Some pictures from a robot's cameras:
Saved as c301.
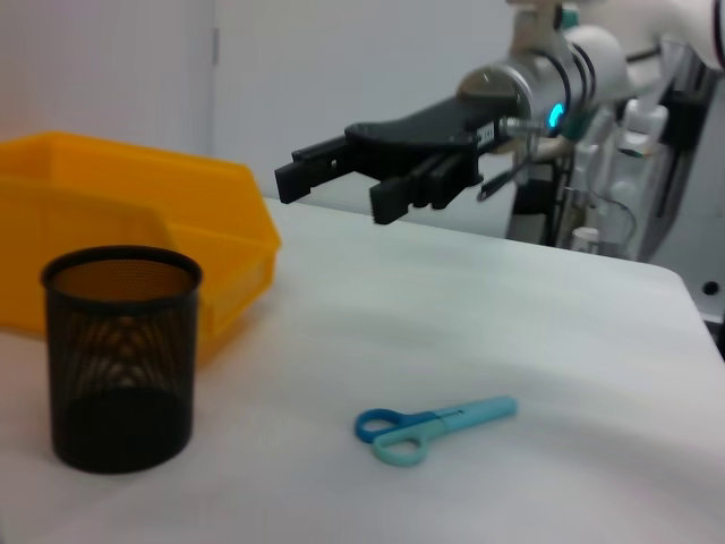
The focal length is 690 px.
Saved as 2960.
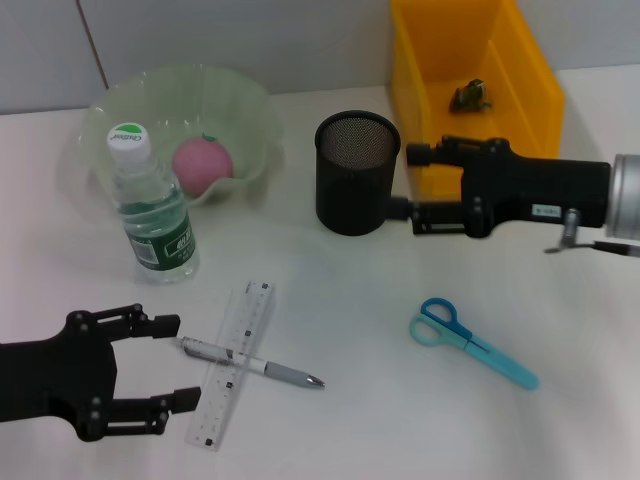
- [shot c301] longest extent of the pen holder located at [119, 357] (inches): 5.1
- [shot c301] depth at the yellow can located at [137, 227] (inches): 17.7
